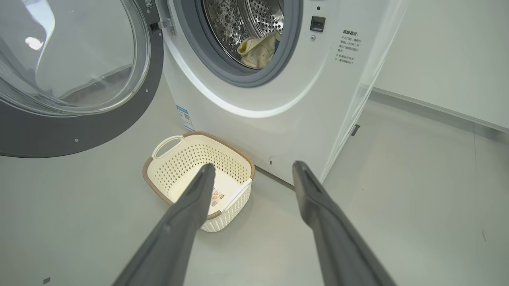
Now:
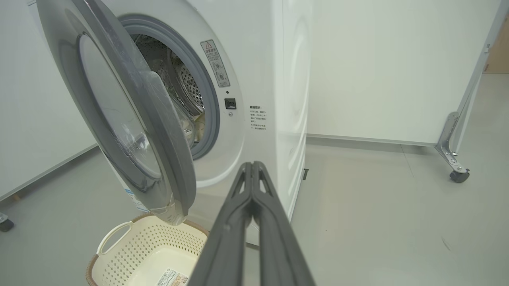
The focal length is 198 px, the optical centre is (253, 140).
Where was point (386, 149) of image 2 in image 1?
[454, 126]
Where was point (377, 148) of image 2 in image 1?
[445, 122]
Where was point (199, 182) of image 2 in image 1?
[251, 112]
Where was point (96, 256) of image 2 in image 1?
[151, 158]
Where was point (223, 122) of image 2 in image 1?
[300, 46]
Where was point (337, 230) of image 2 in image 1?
[375, 193]
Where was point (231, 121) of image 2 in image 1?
[311, 46]
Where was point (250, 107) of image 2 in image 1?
[344, 32]
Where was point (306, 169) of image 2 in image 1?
[357, 125]
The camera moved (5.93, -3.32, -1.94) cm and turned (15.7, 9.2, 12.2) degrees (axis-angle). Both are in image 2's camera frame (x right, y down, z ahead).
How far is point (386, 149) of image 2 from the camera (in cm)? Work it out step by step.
In image 1: (454, 126)
Lens distortion: too large to triangulate
Depth ~ 99.1 cm
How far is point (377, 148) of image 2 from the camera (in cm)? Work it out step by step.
In image 1: (445, 122)
Lens distortion: too large to triangulate
Depth ~ 100.9 cm
